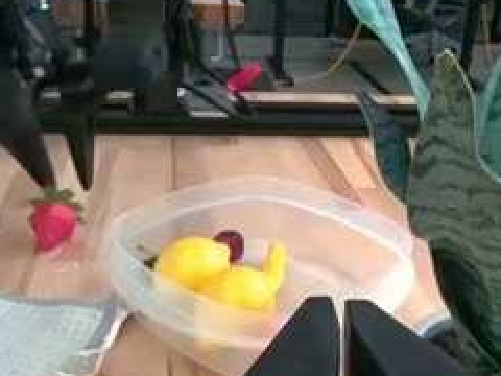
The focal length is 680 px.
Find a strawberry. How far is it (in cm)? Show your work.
Pixel: (55, 216)
Edges: (33, 224), (83, 209)
Apparent size = sqrt((83 - 33)^2 + (224 - 209)^2) = 52 px
True size ≈ 3.6 cm
Distance = focal length * true size / apparent size = 680 * 3.6 / 52 = 47.1 cm
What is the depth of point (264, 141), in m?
0.75
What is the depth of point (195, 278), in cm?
39.2
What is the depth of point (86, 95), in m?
0.47
